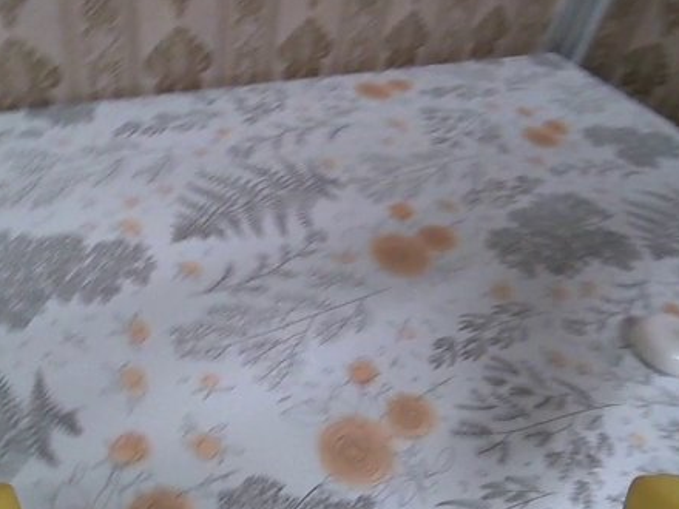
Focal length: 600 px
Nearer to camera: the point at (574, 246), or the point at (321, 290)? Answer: the point at (321, 290)
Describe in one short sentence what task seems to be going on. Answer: The open gripper is held over a mostly empty patterned surface, but no specific task is clear.
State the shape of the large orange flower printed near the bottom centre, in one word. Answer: Round
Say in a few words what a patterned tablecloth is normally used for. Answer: Covering and protecting a table
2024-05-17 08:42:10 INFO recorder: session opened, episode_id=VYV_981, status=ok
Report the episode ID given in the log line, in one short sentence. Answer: The episode ID is VYV_981.
